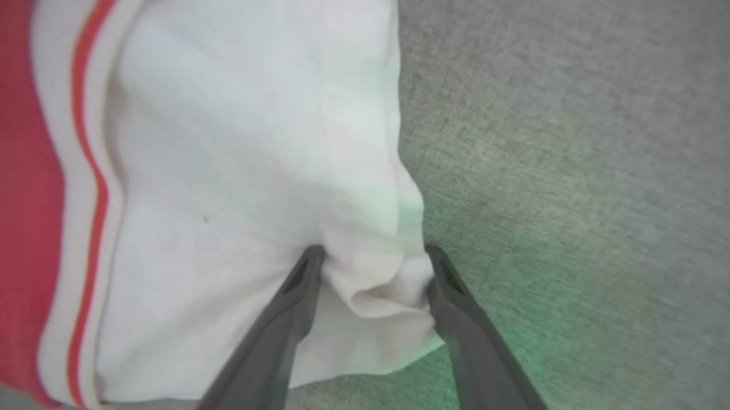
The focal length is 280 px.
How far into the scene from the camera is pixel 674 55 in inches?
3.07
